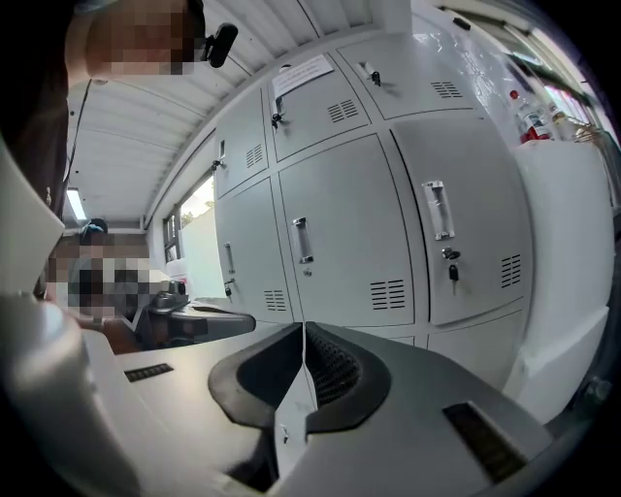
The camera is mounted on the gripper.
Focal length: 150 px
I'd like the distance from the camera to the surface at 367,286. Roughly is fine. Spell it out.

two hundred ninety-one millimetres

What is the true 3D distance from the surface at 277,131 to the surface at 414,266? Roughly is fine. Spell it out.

five hundred two millimetres

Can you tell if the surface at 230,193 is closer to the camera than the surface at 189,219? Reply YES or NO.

YES

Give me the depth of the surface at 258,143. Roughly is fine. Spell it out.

three hundred ninety-four millimetres

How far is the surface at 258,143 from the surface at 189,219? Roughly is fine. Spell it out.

two thousand two hundred thirty-nine millimetres

